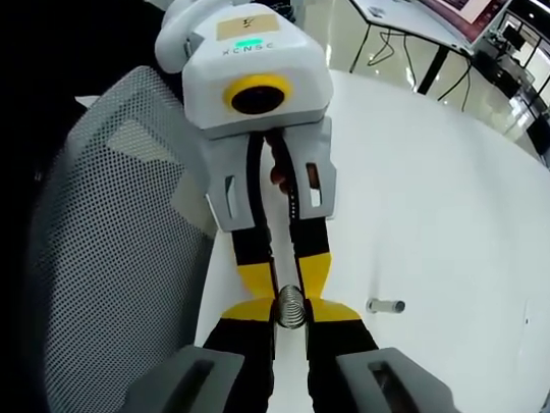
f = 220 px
### the depth at the spot at (207, 120)?
9.2 cm.

### Give me the range from the camera to the spot at (204, 220).
25.4 cm.

### Which one is closer to the lens, the spot at (339, 313) or the spot at (227, 304), in this image?
The spot at (339, 313).

### Figure out whether the spot at (309, 41) or the spot at (454, 285) is nearer the camera.
The spot at (309, 41).

### Measure the straight-line distance from the spot at (339, 313) to the spot at (207, 120).
10.8 cm.

### the depth at the spot at (362, 233)?
23.5 cm.

